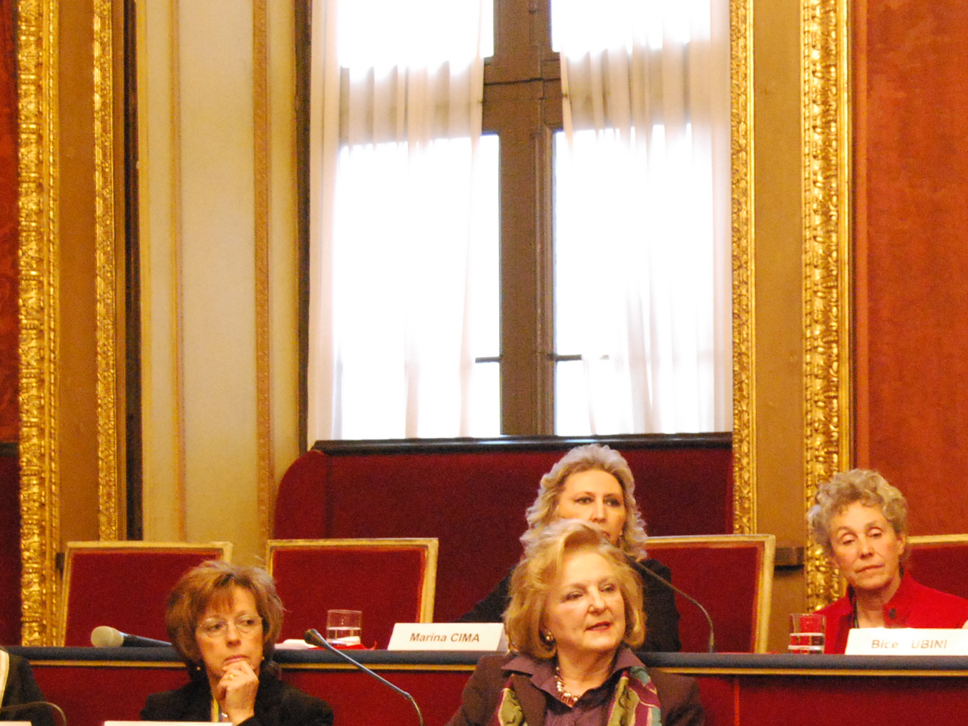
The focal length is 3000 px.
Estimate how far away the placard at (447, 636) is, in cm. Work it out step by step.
Endpoints: (390, 637), (504, 638)
True size ≈ 27.1 cm
Size in pixels = √((504 − 390)² + (638 − 637)²) = 114 px
Depth = focal length × true size / size in pixels = 3000 × 27.1 / 114 = 713.2 cm
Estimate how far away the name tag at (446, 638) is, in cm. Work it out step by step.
Endpoints: (391, 637), (504, 637)
True size ≈ 26.9 cm
Size in pixels = 504 − 391 = 113 px
Depth = focal length × true size / size in pixels = 3000 × 26.9 / 113 = 714.2 cm
